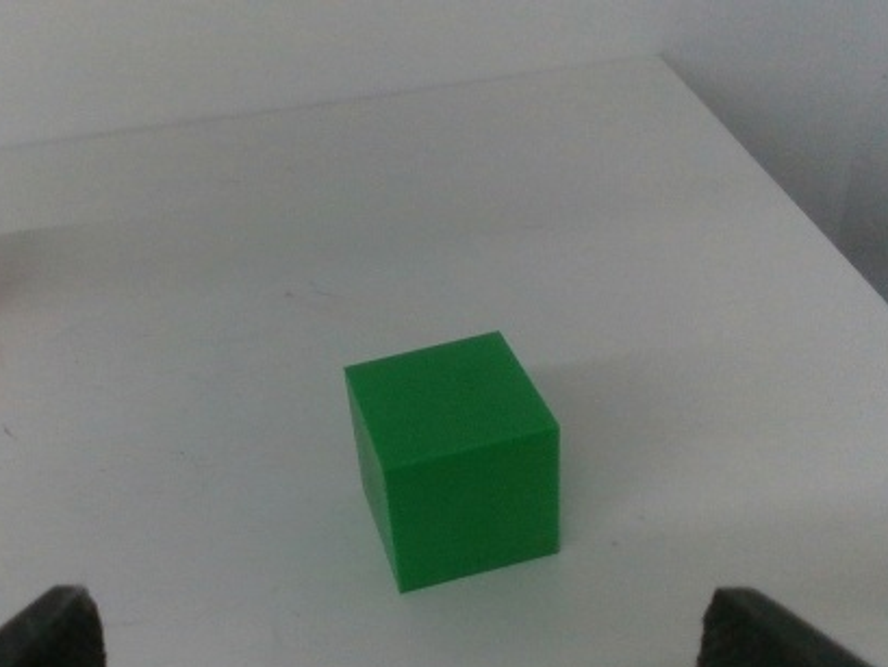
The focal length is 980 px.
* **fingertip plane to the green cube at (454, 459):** 143mm
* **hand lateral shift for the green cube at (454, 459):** right 22mm
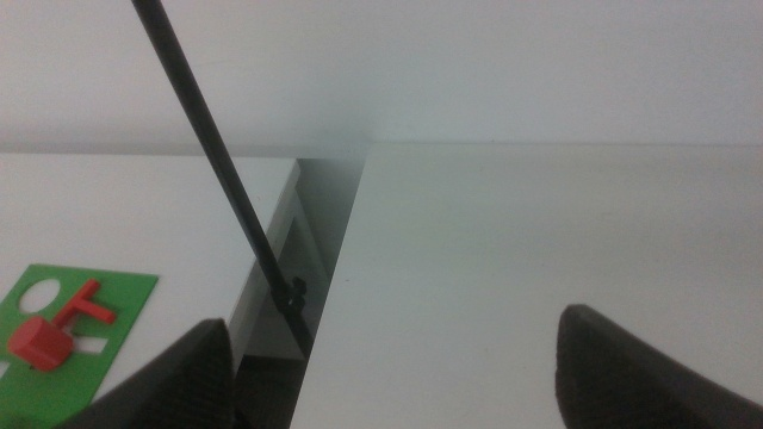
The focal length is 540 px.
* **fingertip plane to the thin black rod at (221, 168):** 382mm
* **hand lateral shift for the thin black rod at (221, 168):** left 151mm
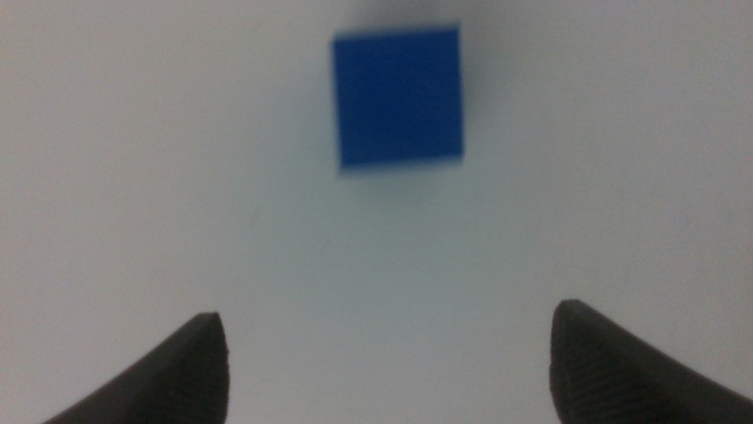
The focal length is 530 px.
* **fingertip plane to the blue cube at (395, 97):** 100mm
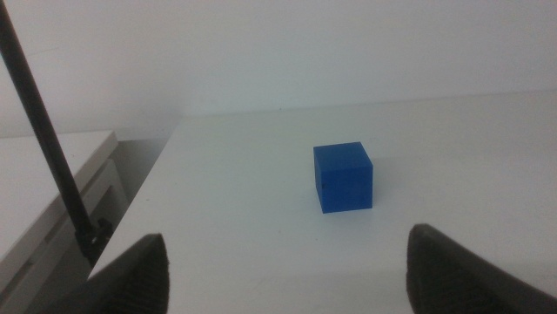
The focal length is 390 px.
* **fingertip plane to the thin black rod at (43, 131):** 320mm
